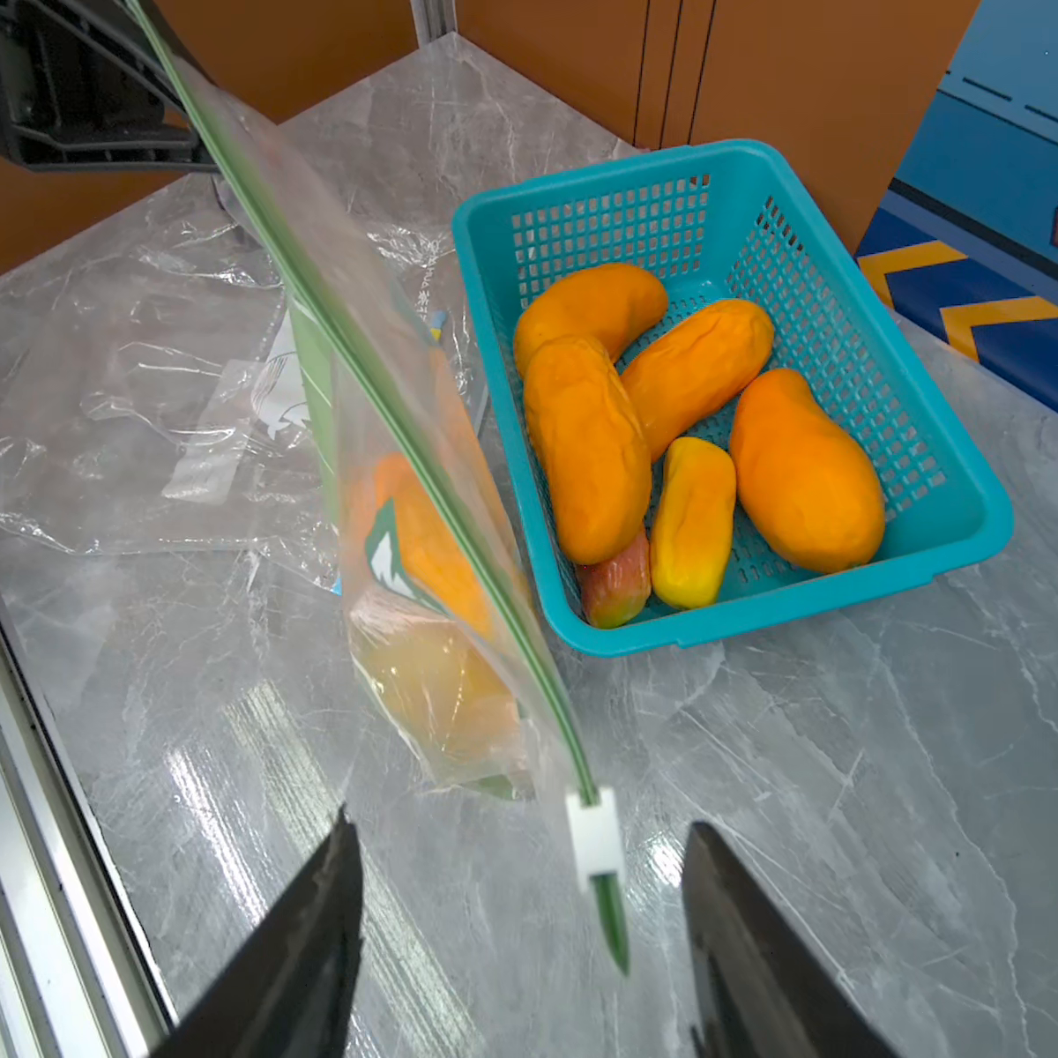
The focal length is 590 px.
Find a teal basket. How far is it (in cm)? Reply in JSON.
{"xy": [709, 214], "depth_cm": 50.0}
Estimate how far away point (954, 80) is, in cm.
41.9
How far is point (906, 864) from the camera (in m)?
0.345
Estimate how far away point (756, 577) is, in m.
0.422
